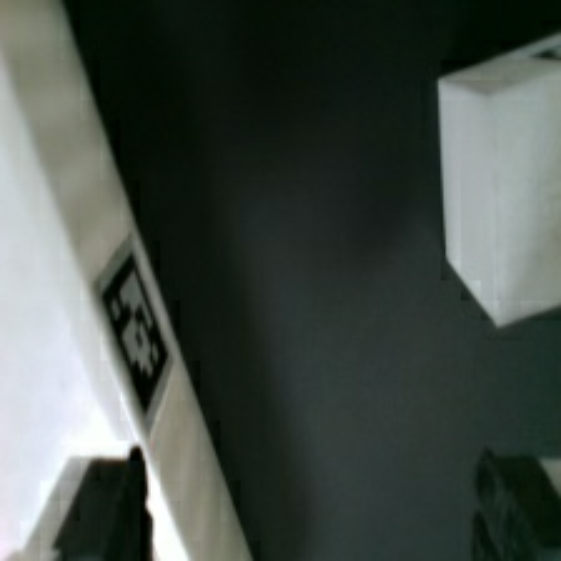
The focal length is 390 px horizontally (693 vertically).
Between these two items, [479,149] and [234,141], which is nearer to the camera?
[479,149]

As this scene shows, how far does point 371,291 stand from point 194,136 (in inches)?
2.34

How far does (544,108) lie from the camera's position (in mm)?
85

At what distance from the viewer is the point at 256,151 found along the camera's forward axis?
0.376 ft

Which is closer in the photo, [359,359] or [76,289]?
[76,289]

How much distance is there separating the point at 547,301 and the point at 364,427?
0.188 ft

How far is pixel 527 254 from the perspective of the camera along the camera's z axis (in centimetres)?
9.0

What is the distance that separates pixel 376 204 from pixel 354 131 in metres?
0.014

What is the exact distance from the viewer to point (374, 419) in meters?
0.130

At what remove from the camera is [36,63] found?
93 mm

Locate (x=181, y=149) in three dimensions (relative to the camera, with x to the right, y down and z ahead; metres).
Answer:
(-0.030, -0.021, 0.114)

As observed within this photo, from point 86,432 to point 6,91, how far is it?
2.40 inches

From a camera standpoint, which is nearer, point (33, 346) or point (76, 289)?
point (76, 289)

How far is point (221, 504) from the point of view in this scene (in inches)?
5.03

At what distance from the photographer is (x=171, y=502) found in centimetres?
10.4

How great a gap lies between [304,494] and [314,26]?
0.278 ft

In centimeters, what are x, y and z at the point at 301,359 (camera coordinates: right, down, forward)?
(0.5, 1.5, 12.6)

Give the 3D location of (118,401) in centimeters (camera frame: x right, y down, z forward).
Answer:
(-4.0, 1.7, 9.7)

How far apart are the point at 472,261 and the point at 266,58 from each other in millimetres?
63

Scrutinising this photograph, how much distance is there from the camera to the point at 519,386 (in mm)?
129

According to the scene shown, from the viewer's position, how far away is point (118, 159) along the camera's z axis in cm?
11.5
